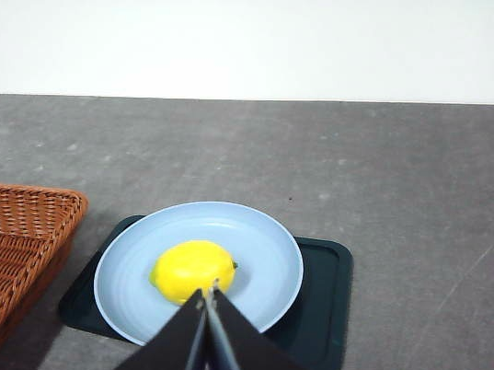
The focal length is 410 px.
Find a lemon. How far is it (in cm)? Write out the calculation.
Pixel: (192, 269)
Edge pixels: (151, 282), (232, 258)
Size in pixels = sqrt((232 - 151)^2 + (282 - 258)^2) = 84 px
True size: about 7.6 cm
Distance = focal length * true size / size in pixels = 410 * 7.6 / 84 = 37.1 cm
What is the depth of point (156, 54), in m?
0.761
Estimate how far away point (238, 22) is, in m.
0.688
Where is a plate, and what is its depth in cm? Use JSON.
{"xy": [273, 249], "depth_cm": 42.0}
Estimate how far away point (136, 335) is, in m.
0.352
